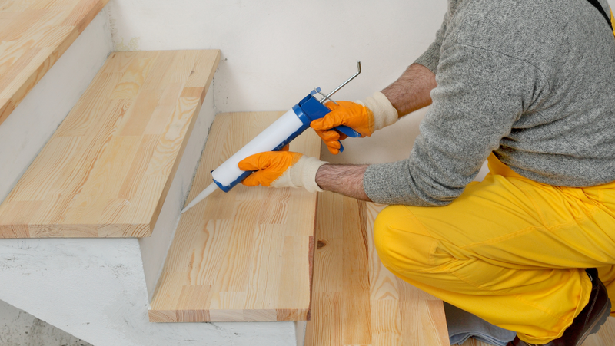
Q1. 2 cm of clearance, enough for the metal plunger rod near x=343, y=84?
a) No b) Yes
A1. b) Yes

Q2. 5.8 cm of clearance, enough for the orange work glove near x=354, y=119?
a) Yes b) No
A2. b) No

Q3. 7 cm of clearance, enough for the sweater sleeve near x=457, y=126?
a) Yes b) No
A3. b) No

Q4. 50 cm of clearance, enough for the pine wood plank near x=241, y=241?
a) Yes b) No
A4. a) Yes

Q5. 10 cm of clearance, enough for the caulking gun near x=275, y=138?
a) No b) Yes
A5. b) Yes

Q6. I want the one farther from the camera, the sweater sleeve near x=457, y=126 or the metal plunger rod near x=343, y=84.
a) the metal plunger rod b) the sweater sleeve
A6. a) the metal plunger rod

